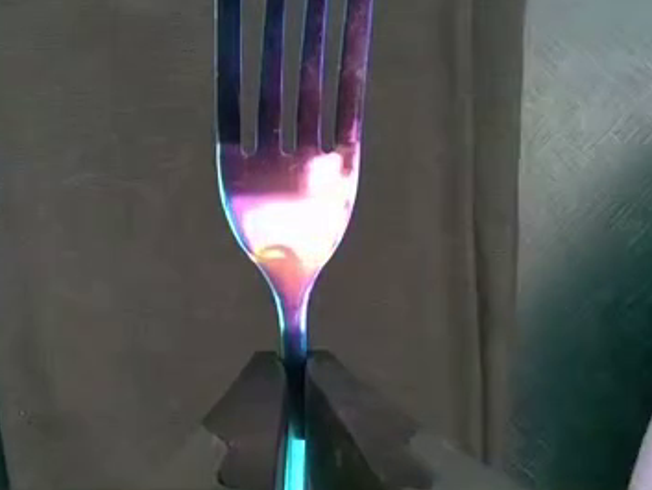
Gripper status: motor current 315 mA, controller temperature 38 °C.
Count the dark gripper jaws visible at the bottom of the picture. Two jaws.
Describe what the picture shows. A shiny, iridescent metal fork is held upright in the picture by a dark gripper, over a brownish-grey surface with a grey-green area to the right.
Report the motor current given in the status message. The motor current is 315 mA.
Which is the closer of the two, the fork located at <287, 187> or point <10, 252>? the fork located at <287, 187>
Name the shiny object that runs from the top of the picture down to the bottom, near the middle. It is a metal fork with a rainbow-like sheen.
